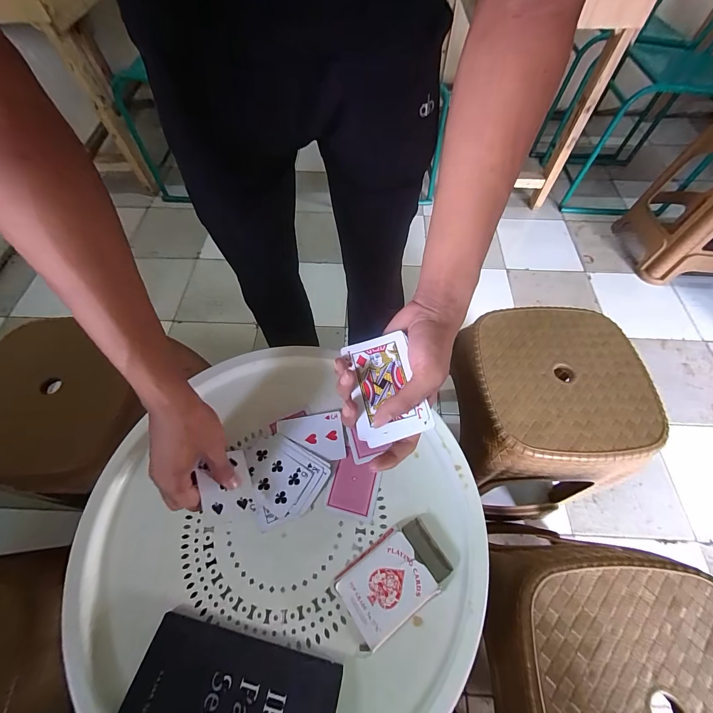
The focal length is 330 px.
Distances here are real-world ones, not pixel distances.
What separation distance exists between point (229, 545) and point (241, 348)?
2.585 ft

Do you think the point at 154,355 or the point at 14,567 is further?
the point at 14,567

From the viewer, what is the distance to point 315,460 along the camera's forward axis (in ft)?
1.36

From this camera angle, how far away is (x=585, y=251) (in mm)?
1269

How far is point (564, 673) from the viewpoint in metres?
0.35

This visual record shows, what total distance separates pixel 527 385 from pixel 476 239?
313 mm

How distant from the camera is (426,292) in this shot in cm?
31.2

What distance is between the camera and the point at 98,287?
10.61 inches

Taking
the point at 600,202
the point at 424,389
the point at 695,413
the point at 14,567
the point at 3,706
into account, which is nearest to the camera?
the point at 424,389

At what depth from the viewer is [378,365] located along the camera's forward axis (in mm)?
308

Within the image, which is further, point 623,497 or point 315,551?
point 623,497

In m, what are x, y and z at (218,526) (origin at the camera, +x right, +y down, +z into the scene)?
(-0.161, 0.199, 0.385)

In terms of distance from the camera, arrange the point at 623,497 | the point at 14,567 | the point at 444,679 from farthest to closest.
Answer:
the point at 623,497 → the point at 14,567 → the point at 444,679

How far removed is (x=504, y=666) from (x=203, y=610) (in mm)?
362

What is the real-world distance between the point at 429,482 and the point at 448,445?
51mm

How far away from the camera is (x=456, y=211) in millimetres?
291

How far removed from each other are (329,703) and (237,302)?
42.31 inches

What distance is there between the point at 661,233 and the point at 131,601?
1.67m

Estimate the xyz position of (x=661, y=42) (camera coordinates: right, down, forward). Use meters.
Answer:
(1.244, -1.280, 1.341)

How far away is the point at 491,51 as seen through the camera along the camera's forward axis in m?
0.25

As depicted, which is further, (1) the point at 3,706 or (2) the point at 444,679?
(1) the point at 3,706

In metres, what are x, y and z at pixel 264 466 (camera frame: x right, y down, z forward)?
(-0.116, 0.139, 0.416)

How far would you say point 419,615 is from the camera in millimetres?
345
